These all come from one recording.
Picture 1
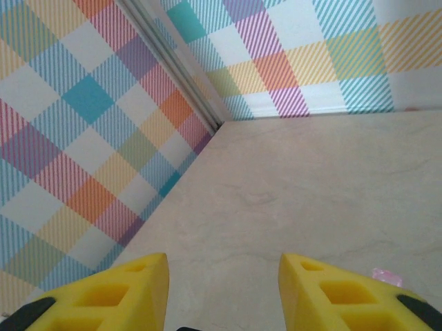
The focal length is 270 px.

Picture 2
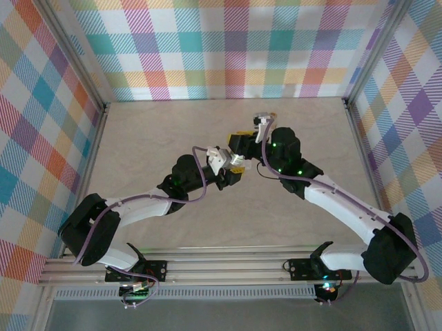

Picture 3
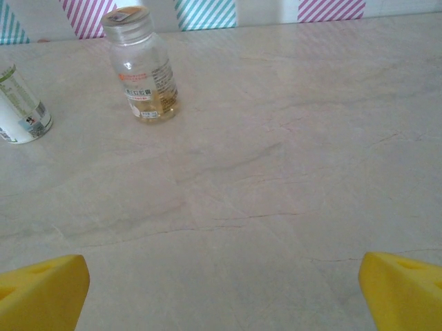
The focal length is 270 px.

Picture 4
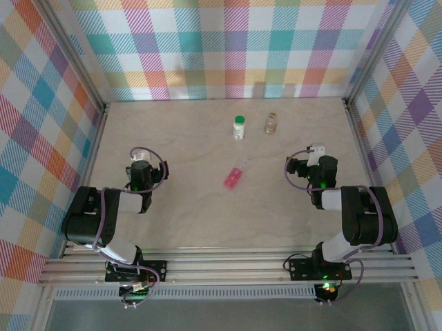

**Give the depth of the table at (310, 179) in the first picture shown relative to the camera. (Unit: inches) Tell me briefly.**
Somewhere near 19.7 inches.

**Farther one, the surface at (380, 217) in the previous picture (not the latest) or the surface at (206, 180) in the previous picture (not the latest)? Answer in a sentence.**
The surface at (206, 180) in the previous picture (not the latest) is the farther one.

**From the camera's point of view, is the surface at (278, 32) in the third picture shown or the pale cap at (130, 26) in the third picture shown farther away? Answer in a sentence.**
That's the surface at (278, 32) in the third picture shown.

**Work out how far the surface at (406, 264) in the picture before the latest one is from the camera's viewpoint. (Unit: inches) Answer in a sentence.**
The surface at (406, 264) in the picture before the latest one sits about 3.1 inches away.

